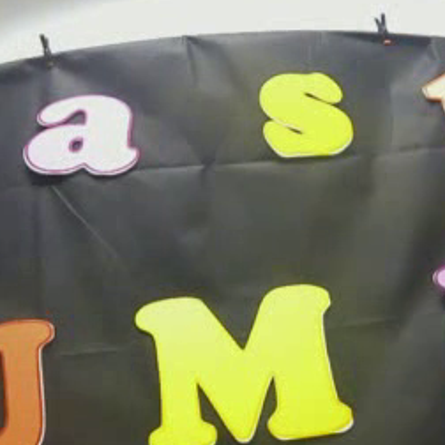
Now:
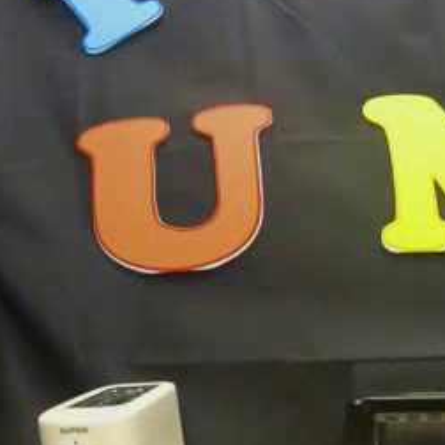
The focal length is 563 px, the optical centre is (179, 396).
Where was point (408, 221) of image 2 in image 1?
[173, 426]
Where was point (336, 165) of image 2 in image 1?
[109, 375]
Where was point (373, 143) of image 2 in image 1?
[143, 352]
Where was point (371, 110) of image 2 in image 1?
[143, 318]
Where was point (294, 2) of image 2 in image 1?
[82, 203]
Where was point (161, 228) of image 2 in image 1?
out of view
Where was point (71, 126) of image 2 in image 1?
out of view
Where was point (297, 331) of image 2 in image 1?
out of view
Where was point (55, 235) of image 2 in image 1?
out of view
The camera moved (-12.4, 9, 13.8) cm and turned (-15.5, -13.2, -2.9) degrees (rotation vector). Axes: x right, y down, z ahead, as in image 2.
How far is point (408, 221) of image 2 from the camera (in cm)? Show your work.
In image 1: (173, 426)
Lens distortion: too large to triangulate
Depth by eye ≈ 69.6 cm
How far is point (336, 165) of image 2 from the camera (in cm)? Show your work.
In image 1: (109, 375)
Lens distortion: too large to triangulate
Depth by eye ≈ 71.1 cm
